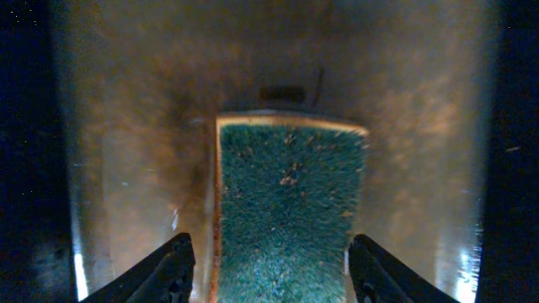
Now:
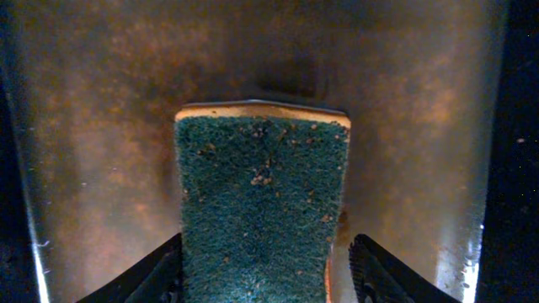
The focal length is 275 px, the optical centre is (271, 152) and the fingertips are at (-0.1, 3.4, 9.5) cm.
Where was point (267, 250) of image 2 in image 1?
[292, 243]
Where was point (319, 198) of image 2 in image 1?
[341, 196]
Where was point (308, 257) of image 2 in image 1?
[330, 248]
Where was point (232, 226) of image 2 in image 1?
[263, 221]
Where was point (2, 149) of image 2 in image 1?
[54, 152]
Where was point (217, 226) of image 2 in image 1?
[250, 220]
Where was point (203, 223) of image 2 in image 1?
[239, 217]
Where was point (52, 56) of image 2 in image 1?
[101, 71]
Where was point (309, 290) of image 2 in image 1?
[329, 278]
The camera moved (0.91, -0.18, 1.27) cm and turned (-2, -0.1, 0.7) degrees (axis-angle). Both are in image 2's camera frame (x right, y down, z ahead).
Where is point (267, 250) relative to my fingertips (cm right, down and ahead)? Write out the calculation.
Same point in image 1: (292, 243)
Lens distortion: small
Corrected for the turn = (292, 243) rotated by (2, 0.1, -0.7) degrees = (293, 232)
Disparity in x = 293 - 267 = 26 px
Pixels from centre = 293 - 271 = 22 px
Depth = (focal length * move right - pixels from centre * move ahead) / disparity = (275 * 0.91 - 22 * 1.27) / 26 = (250.25 - 27.94) / 26 = 222.31 / 26 = 8.6 cm
Right of the camera = (x - centre x) * depth / focal length = (267 - 271) * 8.6 / 275 = -0.1 cm
Down from the camera = (y - centre y) * depth / focal length = (250 - 152) * 8.6 / 275 = 3.1 cm
Offset = (right, down, depth) - fingertips = (-0.1, 3.1, 8.6) - (-0.1, 3.4, 9.5) = (0.0, -0.3, -0.9) cm
Would the fingertips close on that exact spot? yes
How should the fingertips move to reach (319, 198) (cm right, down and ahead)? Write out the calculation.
Same point in image 1: (341, 196)
Lens distortion: small
Corrected for the turn = (341, 196) rotated by (2, 0.1, -0.7) degrees = (342, 185)
Disparity in x = 342 - 319 = 23 px
Pixels from centre = 342 - 271 = 71 px
Depth = (focal length * move right - pixels from centre * move ahead) / disparity = (275 * 0.91 - 71 * 1.27) / 23 = (250.25 - 90.17) / 23 = 160.08 / 23 = 7.0 cm
Right of the camera = (x - centre x) * depth / focal length = (319 - 271) * 7.0 / 275 = 1.2 cm
Down from the camera = (y - centre y) * depth / focal length = (198 - 152) * 7.0 / 275 = 1.2 cm
Offset = (right, down, depth) - fingertips = (1.2, 1.2, 7.0) - (-0.1, 3.4, 9.5) = (1.3, -2.2, -2.5) cm
Would the fingertips close on that exact spot? no
